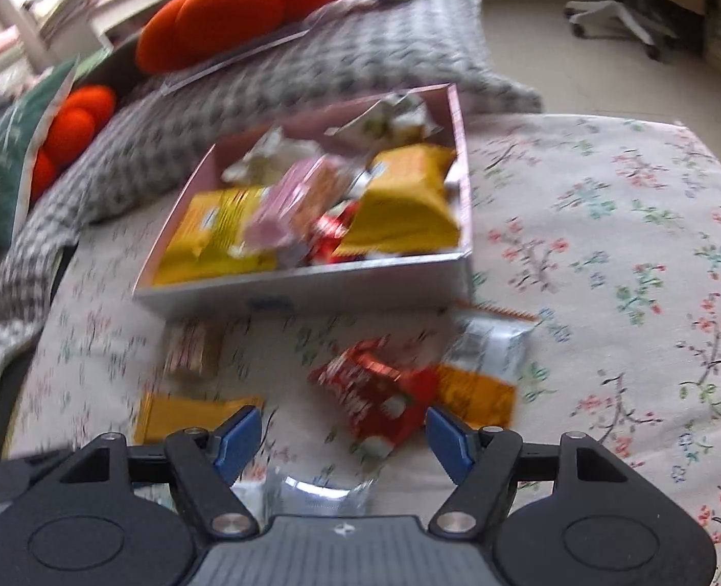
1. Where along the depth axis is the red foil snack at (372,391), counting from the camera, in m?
0.174
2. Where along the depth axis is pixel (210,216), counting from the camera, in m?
0.287
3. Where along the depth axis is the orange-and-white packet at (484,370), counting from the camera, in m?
0.181
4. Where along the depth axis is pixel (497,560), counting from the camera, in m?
0.044
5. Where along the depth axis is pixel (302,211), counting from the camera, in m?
0.227
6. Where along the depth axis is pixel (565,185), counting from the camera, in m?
0.253
